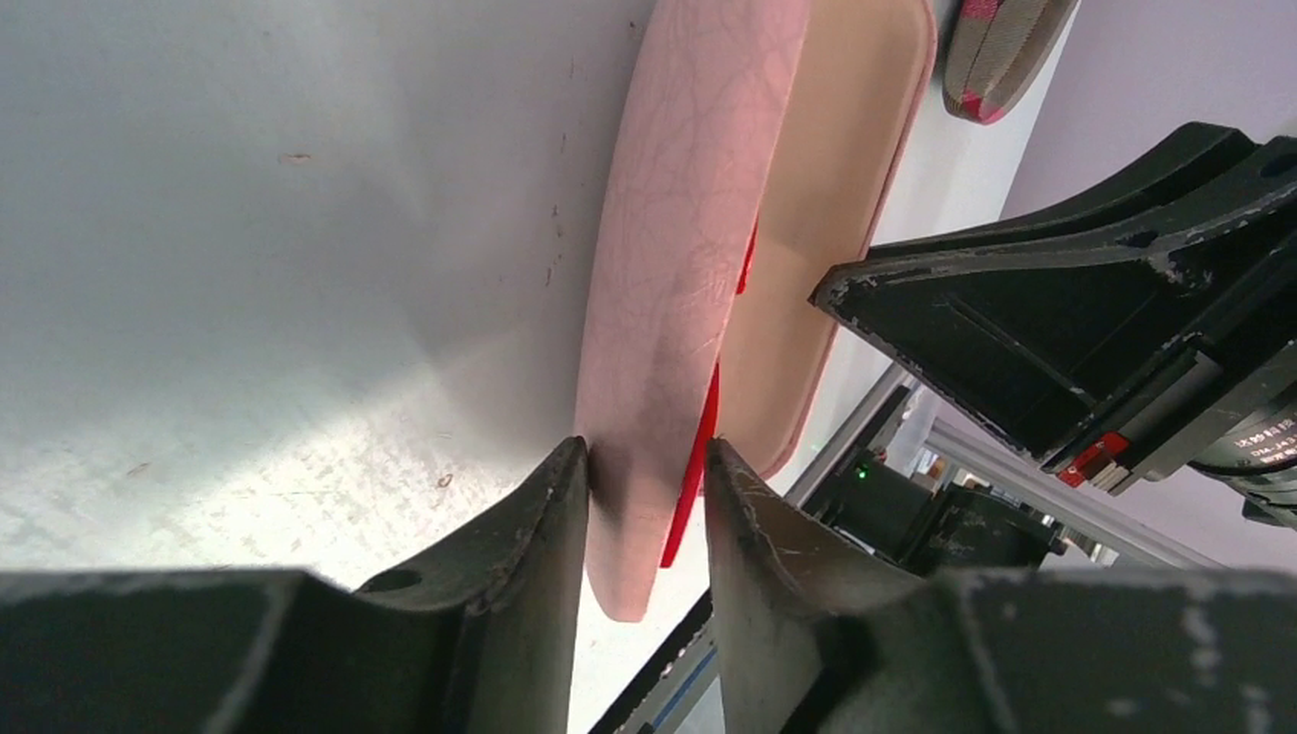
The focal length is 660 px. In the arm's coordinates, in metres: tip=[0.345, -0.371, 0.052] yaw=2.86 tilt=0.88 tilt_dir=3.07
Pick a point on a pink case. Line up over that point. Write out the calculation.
Pink case: pixel (776, 87)
Going straight down, the gripper lands at: (527, 373)
Gap right in the picture ≈ 0.022 m
Gap up in the picture ≈ 0.076 m
Picture right, in the arm's axes = (cos(yaw), sin(yaw)) = (cos(2.86), sin(2.86)) = (-0.961, 0.278)
Picture up, in the arm's axes = (-sin(yaw), cos(yaw)) = (-0.278, -0.961)
Move = gap right × picture right + gap up × picture up = 0.022 × (-0.961, 0.278) + 0.076 × (-0.278, -0.961) = (-0.042, -0.067) m
Goal = tip + move = (0.345, -0.371) + (-0.042, -0.067) = (0.303, -0.438) m
Distance to move = √((-0.042)² + (-0.067)²) = 0.079 m
Lined up already (within 0.02 m)? 0.079 ≥ 0.02, so no
